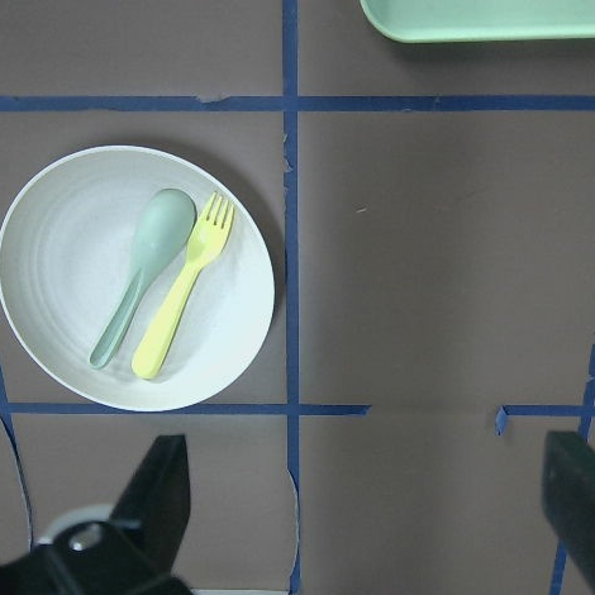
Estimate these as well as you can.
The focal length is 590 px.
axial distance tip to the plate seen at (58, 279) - 11.1 inches
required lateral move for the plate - left
